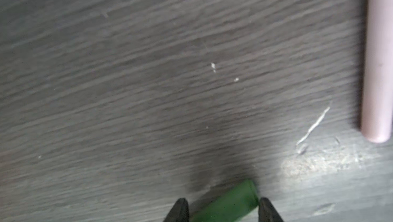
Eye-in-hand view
Which gripper-frame move puts the fingers right at the green cap @ x=222, y=214?
For the jaws to reach the green cap @ x=222, y=214, they need to travel 0.001 m to the right, 0.003 m down and 0.000 m back.
